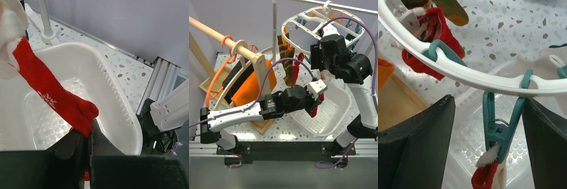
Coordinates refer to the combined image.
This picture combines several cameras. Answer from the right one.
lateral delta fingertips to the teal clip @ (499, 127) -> 0.3 inches to the right
